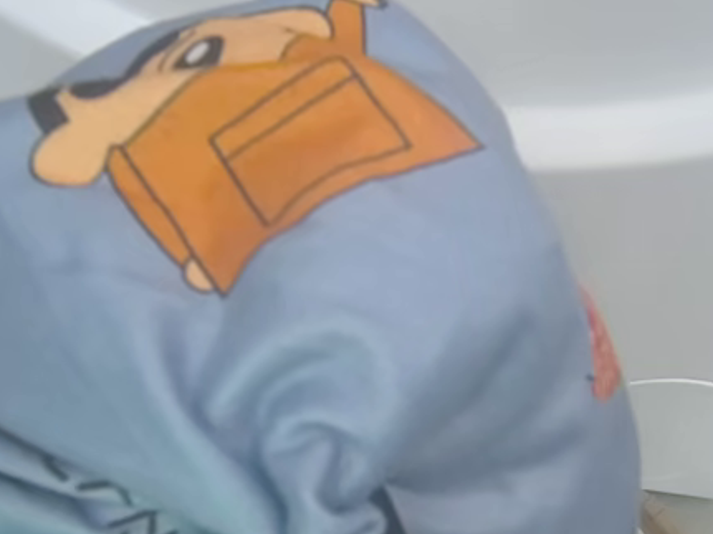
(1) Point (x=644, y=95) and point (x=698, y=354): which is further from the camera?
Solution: Point (x=698, y=354).
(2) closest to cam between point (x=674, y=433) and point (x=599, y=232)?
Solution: Point (x=599, y=232).
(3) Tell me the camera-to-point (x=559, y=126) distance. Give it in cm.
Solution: ~27.7 cm.
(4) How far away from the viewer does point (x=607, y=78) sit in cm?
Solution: ~26.9 cm.
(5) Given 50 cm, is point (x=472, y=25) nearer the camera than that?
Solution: Yep.
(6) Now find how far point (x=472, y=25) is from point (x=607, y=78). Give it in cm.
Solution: ~4.8 cm.
